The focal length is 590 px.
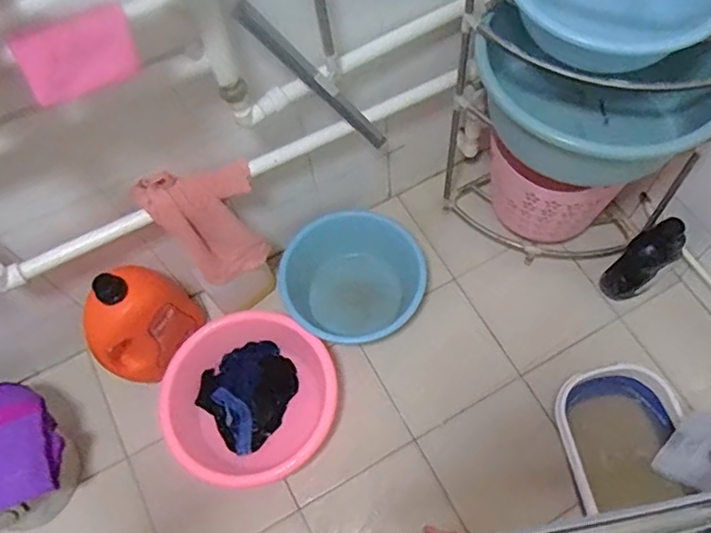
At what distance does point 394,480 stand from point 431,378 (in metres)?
0.261

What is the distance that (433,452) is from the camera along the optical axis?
137.8 centimetres

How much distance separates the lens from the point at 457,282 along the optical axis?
1.563 meters

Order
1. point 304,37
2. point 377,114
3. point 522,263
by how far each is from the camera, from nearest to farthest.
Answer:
point 304,37, point 377,114, point 522,263

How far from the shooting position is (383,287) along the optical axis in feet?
5.051

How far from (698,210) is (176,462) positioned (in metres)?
1.339

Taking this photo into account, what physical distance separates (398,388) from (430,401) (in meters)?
0.085

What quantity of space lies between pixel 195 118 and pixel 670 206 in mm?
1060

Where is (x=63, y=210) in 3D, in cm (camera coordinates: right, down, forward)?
(-55.1, -10.7, 115.2)

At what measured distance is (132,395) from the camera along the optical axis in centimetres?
149.3

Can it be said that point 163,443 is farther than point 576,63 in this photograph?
Yes

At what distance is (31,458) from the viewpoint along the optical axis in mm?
1249

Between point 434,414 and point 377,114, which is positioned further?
point 434,414

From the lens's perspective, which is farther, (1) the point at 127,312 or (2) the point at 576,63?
(1) the point at 127,312

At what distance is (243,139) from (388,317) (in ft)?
2.012

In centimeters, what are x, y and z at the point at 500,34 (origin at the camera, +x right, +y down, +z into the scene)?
(26.0, -41.4, 104.4)

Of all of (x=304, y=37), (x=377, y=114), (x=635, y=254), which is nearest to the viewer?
(x=304, y=37)

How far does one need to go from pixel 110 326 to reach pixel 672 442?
1136 mm

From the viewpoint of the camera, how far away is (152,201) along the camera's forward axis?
1.170m

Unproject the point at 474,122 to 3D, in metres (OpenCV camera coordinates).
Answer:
(0.299, -0.359, 1.463)

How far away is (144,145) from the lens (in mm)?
1070

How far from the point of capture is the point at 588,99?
3.787 feet

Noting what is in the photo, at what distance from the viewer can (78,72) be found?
70.3 centimetres
